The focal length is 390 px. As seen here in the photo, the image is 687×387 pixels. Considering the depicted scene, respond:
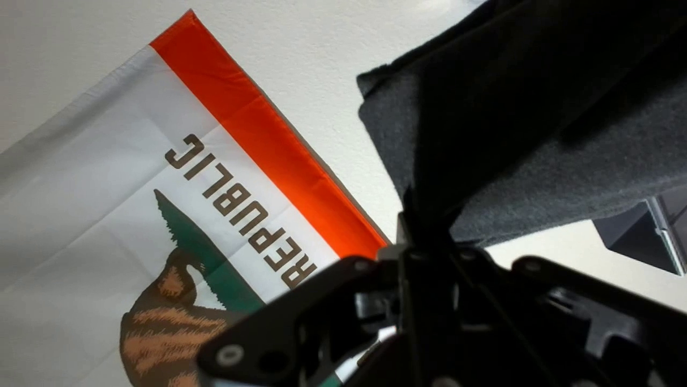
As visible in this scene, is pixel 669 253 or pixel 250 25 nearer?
pixel 669 253

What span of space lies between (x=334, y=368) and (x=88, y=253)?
0.943 m

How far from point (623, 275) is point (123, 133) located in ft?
4.171

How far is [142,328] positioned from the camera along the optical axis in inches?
34.80

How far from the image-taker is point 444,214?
0.143 m

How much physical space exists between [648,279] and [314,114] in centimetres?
97.3

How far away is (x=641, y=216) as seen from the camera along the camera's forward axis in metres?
0.800

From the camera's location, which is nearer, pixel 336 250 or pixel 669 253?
pixel 669 253

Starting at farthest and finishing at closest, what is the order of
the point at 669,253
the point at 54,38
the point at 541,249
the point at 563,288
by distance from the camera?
the point at 541,249
the point at 54,38
the point at 669,253
the point at 563,288

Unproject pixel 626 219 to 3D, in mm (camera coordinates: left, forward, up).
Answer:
(-572, 805, -50)

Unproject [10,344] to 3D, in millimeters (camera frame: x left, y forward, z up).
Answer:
(727, 854, -326)

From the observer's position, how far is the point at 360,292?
0.381ft

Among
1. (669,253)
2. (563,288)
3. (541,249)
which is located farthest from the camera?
(541,249)

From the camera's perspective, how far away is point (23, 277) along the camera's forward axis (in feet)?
2.791

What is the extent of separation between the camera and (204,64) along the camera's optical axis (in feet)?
2.920

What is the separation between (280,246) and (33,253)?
525mm

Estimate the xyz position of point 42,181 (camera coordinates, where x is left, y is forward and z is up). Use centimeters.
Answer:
(65.3, 84.7, 2.7)

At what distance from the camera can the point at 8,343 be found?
33.59 inches

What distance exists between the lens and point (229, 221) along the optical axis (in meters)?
0.910

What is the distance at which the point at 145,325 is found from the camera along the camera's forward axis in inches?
34.82

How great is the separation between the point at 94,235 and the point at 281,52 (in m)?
0.586

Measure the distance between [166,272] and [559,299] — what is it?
3.023 ft

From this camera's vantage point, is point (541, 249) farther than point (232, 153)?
Yes
